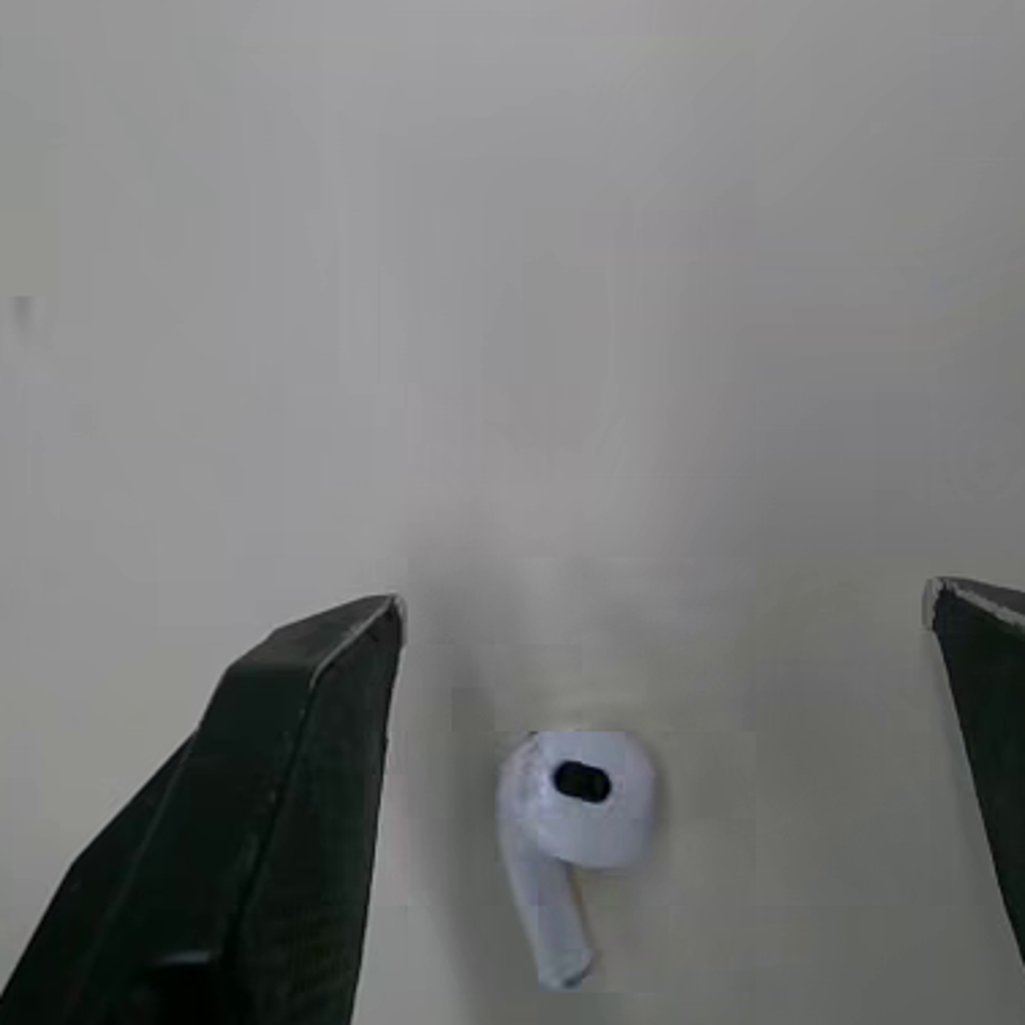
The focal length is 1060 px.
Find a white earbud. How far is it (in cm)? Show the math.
Position in the image: (572, 787)
Opposite edges: (504, 859), (637, 859)
Apparent size = 637 - 504 = 133 px
Physical size: about 1.5 cm
Distance from the camera = focal length * physical size / apparent size = 1060 * 1.5 / 133 = 12.0 cm
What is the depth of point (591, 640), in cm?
11.7
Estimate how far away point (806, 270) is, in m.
0.110
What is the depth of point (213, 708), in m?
0.074
